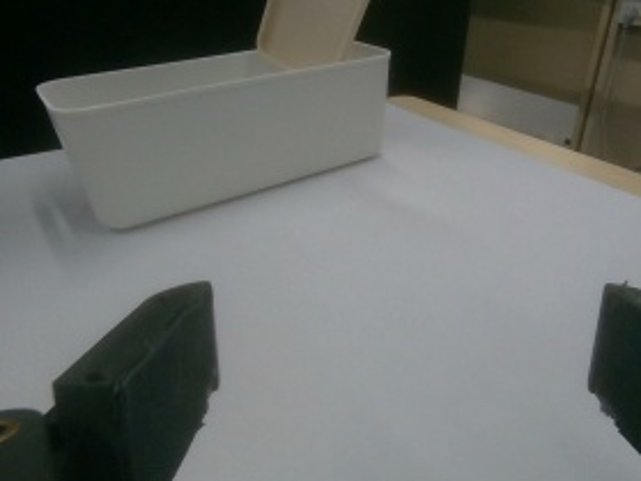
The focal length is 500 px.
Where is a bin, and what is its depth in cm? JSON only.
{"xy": [217, 132], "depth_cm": 37.1}
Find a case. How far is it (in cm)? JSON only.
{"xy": [315, 28], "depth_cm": 41.7}
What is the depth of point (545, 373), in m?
0.25
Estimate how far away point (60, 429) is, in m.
0.06
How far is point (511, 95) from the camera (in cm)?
196.3
